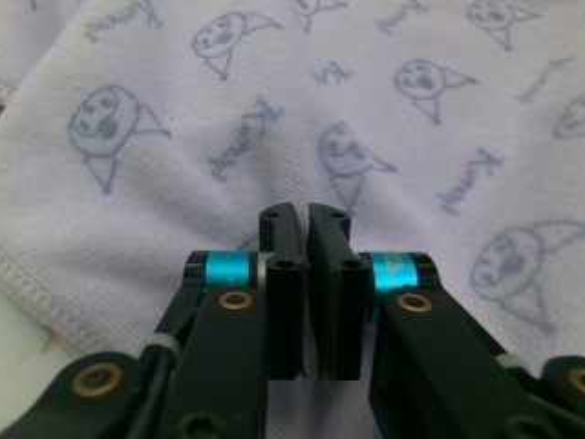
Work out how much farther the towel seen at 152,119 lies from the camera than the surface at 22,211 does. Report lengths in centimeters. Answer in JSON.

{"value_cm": 2.1}

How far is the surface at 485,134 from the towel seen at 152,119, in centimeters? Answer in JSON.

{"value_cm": 10.7}

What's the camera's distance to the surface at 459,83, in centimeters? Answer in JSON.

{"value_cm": 15.1}

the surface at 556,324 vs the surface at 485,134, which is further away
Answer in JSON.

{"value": "surface at 485,134"}

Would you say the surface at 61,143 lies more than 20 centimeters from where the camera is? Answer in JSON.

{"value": false}

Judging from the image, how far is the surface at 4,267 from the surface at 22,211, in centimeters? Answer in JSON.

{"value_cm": 1.4}

